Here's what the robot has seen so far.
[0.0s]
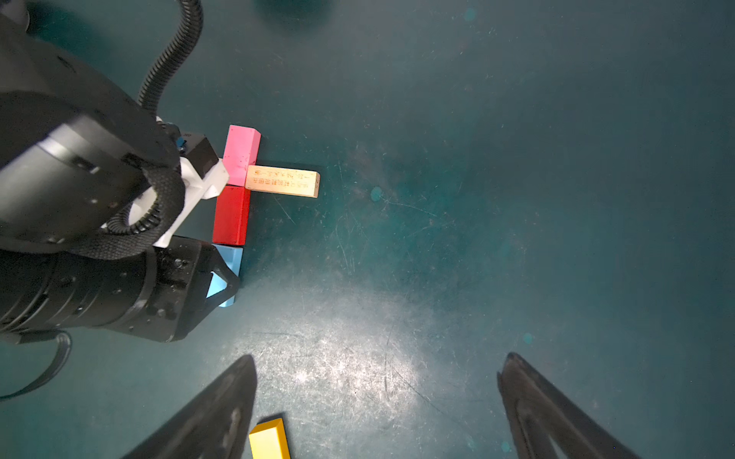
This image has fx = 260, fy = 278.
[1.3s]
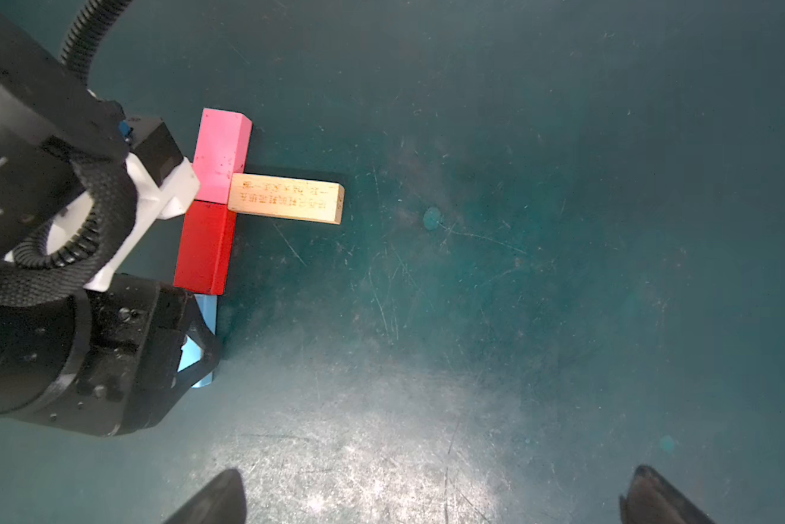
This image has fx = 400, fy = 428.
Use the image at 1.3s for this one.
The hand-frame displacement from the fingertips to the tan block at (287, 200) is 9.7 cm left, 0.3 cm up and 20.5 cm forward.
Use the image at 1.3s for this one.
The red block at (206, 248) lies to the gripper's left.
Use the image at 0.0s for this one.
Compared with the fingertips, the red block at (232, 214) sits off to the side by 15.3 cm left.
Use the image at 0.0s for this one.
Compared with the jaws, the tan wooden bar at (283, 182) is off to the left.
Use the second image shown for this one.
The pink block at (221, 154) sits 26.7 cm from the gripper's fingertips.
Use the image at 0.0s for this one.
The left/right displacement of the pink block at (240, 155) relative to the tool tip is 14.5 cm left.
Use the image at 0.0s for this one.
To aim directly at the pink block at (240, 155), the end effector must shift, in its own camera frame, up.
